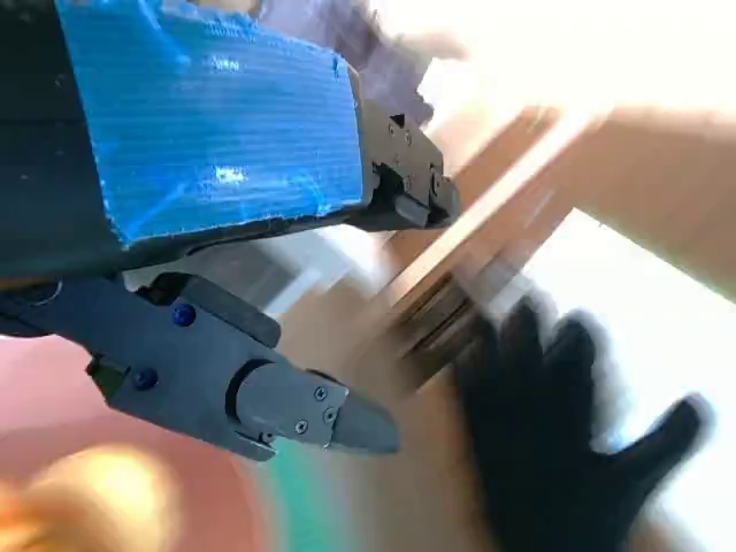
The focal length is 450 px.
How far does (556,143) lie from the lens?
3.357 meters

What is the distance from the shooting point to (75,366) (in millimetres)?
255

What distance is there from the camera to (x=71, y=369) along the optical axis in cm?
25.4

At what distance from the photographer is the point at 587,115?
3331mm

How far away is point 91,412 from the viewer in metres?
0.275
